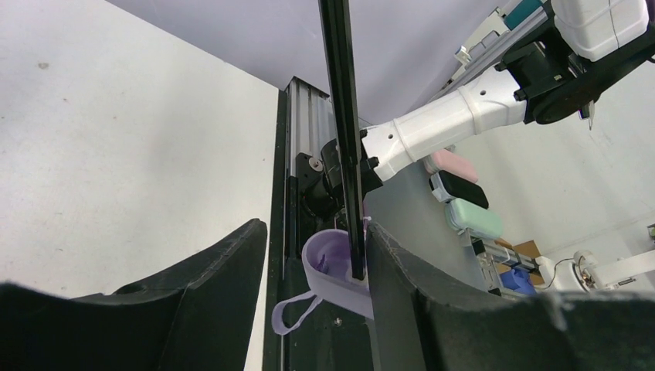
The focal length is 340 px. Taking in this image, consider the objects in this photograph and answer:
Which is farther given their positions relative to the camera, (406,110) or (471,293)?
(406,110)

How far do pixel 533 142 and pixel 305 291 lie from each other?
7.911ft

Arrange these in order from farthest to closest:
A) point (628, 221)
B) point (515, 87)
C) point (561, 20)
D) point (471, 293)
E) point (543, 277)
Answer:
point (628, 221) → point (543, 277) → point (515, 87) → point (561, 20) → point (471, 293)

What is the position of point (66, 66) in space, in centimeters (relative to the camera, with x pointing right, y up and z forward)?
(-32.9, 15.6, 41.9)

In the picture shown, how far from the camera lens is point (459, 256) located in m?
0.748

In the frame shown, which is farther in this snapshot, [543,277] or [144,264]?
[543,277]

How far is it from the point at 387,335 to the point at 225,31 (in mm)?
651

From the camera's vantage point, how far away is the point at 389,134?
0.435 m

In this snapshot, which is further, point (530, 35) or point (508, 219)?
point (508, 219)

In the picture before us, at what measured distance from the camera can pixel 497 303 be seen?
0.041m

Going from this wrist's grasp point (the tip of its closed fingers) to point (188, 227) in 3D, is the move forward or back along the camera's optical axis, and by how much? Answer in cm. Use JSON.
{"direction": "forward", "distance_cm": 26.0}

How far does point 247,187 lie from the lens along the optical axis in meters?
0.494

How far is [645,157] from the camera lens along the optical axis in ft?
5.933

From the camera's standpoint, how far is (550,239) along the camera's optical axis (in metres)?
2.099

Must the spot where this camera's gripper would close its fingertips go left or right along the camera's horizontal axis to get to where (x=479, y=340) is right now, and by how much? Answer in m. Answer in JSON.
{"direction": "right", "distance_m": 0.026}

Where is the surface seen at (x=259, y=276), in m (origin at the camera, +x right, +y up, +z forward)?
(-0.027, -0.036, 0.138)

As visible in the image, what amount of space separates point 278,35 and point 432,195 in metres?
0.501

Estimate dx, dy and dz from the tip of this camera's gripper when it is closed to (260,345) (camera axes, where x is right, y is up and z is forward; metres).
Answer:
(-0.071, -0.164, 0.239)

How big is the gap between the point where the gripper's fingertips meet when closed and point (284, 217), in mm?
363

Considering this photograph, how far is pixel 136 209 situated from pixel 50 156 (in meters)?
0.102

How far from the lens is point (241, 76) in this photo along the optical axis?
0.617 meters

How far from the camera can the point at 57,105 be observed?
0.388 meters

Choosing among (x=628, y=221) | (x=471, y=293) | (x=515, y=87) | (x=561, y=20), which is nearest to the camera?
(x=471, y=293)

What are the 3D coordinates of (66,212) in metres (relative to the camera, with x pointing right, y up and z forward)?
(-0.266, -0.023, 0.338)

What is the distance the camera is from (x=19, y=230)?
30.9 centimetres

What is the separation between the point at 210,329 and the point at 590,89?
1.468 feet

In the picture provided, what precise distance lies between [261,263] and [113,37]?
0.515 m
